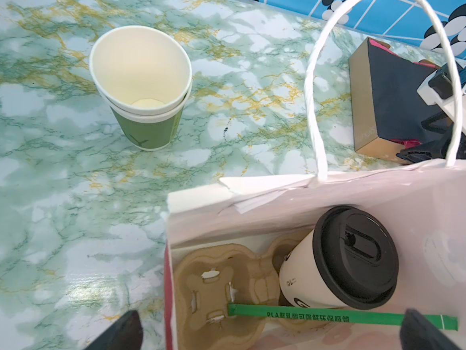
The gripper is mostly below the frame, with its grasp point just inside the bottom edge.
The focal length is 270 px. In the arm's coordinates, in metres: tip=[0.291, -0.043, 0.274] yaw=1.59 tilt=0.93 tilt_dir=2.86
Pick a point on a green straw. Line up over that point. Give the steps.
Green straw: pixel (278, 311)
Going straight down, the gripper lands at: (188, 303)
Gap right in the image: about 0.090 m
Gap up in the image: about -0.007 m
Image right, in the arm's axes = (cos(yaw), sin(yaw)) = (cos(1.59), sin(1.59)) = (-0.019, 1.000)
Image up, in the arm's axes = (-sin(yaw), cos(yaw)) = (-1.000, -0.019)
Move = gap right * image right + gap up * image up = 0.090 * (-0.019, 1.000) + (-0.007) * (-1.000, -0.019) = (0.005, 0.090) m
Goal = tip + move = (0.291, -0.043) + (0.005, 0.090) = (0.296, 0.047) m
Length of the move = sqrt(0.005^2 + 0.090^2) = 0.090 m
Lined up before the move (within 0.02 m)? 0.090 >= 0.02, so no
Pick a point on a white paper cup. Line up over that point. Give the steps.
White paper cup: pixel (140, 68)
Going straight down, the gripper lands at: (188, 303)
Gap right in the image: about -0.083 m
Gap up in the image: about 0.223 m
Image right, in the arm's axes = (cos(yaw), sin(yaw)) = (cos(1.59), sin(1.59)) = (-0.019, 1.000)
Image up, in the arm's axes = (-sin(yaw), cos(yaw)) = (-1.000, -0.019)
Move = gap right * image right + gap up * image up = -0.083 * (-0.019, 1.000) + 0.223 * (-1.000, -0.019) = (-0.221, -0.087) m
Goal = tip + move = (0.291, -0.043) + (-0.221, -0.087) = (0.070, -0.130) m
Length of the move = sqrt((-0.221)^2 + (-0.087)^2) = 0.238 m
Lined up before the move (within 0.02 m)? 0.238 >= 0.02, so no
